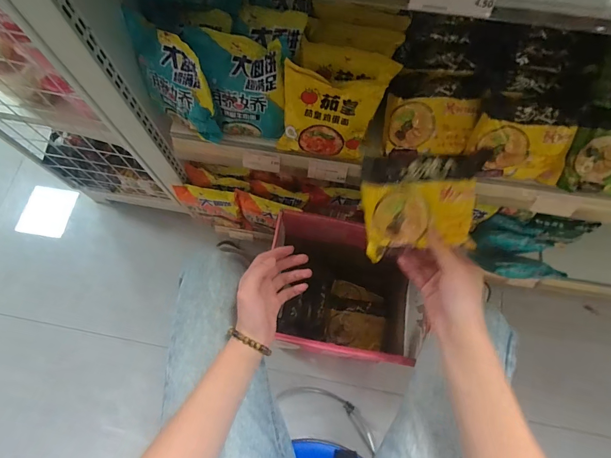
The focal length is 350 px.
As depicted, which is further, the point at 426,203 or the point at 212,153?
the point at 212,153

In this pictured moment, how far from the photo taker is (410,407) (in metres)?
0.492

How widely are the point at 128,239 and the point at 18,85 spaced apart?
636 mm

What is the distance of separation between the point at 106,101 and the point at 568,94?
79.6 cm

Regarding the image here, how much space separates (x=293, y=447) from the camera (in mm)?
520

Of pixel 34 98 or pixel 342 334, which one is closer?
pixel 34 98

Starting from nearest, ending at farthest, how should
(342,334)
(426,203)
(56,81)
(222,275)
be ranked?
(426,203) → (222,275) → (56,81) → (342,334)

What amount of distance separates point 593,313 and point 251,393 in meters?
1.106

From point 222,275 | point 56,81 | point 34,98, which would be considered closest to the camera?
point 222,275

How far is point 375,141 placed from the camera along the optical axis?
60.0 cm

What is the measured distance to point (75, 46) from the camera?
52.5 centimetres

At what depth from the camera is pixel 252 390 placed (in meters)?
0.480

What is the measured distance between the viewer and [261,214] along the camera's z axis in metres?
0.845

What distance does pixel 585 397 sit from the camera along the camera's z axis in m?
1.054

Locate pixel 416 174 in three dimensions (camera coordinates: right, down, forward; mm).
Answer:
(137, -68, 440)

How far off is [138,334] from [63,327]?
0.217m

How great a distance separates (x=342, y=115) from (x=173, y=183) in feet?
1.566

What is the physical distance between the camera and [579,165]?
0.571m

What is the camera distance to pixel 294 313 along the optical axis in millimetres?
823

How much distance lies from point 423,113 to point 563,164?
0.827 feet

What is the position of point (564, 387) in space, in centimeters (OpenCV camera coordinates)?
(77.5, 47.7, 107.9)

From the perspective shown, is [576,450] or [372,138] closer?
[372,138]

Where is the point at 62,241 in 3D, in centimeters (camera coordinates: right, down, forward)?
(-76.5, 3.8, 108.4)
